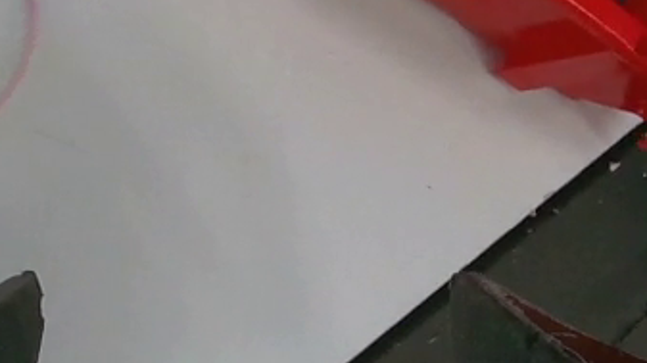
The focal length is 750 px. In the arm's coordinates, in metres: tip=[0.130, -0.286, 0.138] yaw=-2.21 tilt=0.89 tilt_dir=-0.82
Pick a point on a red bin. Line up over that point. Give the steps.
Red bin: pixel (596, 6)
Going straight down, the gripper lands at: (171, 248)
Error right in the image ≈ 0.118 m
Error up in the image ≈ 0.074 m
Image right, in the arm's axes = (cos(yaw), sin(yaw)) = (cos(-2.21), sin(-2.21)) = (-0.597, -0.803)
Image up, in the arm's axes = (-sin(yaw), cos(yaw)) = (0.803, -0.597)
Move = error right × image right + error up × image up = 0.118 × (-0.597, -0.803) + 0.074 × (0.803, -0.597) = (-0.011, -0.139) m
Target = tip + move = (0.130, -0.286) + (-0.011, -0.139) = (0.119, -0.425) m
Length of the move = √((-0.011)² + (-0.139)²) = 0.139 m
Lined up before the move (within 0.02 m)? 0.139 ≥ 0.02, so no
